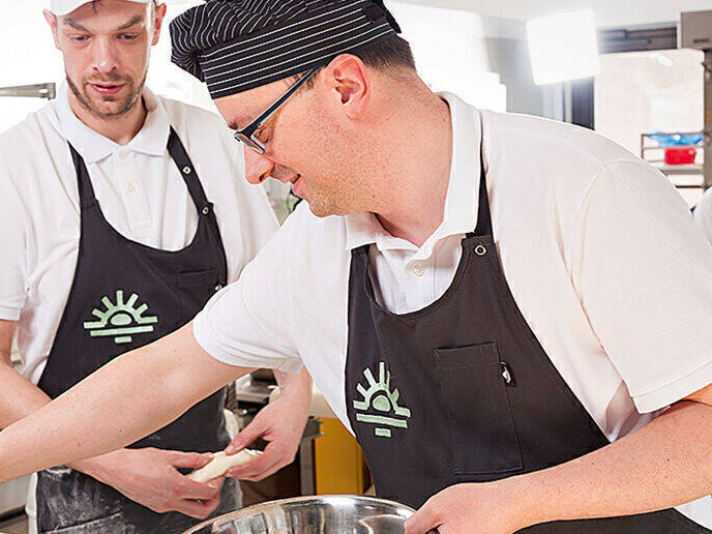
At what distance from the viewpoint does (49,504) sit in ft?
6.55

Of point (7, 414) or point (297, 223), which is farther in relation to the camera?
point (7, 414)

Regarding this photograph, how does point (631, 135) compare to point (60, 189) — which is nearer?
point (60, 189)

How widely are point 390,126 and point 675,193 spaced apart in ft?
1.06

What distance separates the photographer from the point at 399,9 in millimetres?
6536

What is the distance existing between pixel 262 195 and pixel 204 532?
1086 mm

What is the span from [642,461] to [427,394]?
0.31m

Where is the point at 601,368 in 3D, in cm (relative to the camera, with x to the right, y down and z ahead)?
(28, 12, 121)

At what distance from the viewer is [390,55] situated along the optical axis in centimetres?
118

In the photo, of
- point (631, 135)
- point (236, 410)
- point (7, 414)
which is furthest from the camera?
point (631, 135)

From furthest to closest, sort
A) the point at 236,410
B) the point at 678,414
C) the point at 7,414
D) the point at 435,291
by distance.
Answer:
the point at 236,410
the point at 7,414
the point at 435,291
the point at 678,414

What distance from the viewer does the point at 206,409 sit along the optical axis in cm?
205

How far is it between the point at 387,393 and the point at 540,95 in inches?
270

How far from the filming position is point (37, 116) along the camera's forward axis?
6.67 ft

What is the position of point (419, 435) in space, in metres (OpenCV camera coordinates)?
(0.08, 0.21, 1.30)

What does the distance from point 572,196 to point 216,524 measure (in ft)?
1.83

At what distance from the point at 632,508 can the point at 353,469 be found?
2737 mm

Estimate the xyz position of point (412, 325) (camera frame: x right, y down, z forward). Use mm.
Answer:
(68, 72, 1251)

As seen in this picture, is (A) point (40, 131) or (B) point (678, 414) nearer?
(B) point (678, 414)

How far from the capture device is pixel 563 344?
119 centimetres

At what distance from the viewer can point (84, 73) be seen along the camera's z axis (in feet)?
6.43

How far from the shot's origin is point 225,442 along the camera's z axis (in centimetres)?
212

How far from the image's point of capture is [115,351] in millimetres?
1955
